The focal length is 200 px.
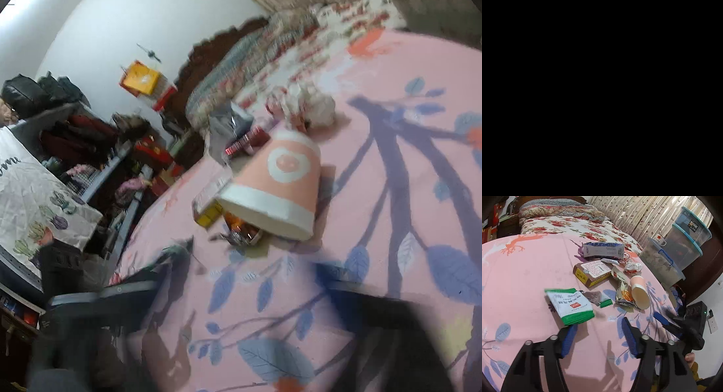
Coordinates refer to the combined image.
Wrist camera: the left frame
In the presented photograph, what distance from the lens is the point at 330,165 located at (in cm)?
18.3

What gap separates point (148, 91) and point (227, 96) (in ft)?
4.247

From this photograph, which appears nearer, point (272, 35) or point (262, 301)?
point (262, 301)

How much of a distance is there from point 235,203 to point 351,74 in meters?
0.296

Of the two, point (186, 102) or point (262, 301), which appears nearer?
point (262, 301)

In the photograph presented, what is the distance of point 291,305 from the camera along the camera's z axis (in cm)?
13.2

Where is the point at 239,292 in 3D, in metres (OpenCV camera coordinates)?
(-0.001, 0.090, 0.175)

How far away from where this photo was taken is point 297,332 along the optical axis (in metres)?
0.113

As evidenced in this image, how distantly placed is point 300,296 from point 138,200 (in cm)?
172.1

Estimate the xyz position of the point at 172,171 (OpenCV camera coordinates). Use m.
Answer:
(-0.726, -0.255, 2.064)

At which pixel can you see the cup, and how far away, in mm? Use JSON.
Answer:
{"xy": [278, 185], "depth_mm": 149}

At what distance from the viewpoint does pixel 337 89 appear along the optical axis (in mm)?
258

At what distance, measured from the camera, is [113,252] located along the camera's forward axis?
1.046 m

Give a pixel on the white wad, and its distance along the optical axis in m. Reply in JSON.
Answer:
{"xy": [317, 108], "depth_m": 0.197}

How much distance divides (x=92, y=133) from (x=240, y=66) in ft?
5.001

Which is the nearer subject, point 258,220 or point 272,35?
point 258,220

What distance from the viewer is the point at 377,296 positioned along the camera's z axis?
0.090 meters

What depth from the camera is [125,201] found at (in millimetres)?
1547

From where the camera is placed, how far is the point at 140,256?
0.496 metres
